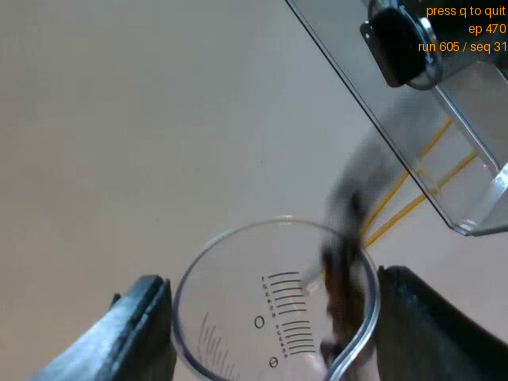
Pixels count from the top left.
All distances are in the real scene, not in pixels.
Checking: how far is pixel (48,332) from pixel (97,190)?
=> 0.237 meters
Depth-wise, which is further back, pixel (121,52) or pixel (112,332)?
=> Pixel (121,52)
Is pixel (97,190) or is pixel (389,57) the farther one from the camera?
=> Pixel (97,190)
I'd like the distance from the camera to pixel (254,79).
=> 0.813 meters
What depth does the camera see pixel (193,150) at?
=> 0.792 meters
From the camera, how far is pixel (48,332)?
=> 0.761 meters
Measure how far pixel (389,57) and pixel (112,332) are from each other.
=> 0.104 meters
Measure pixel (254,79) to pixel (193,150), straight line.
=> 0.159 meters
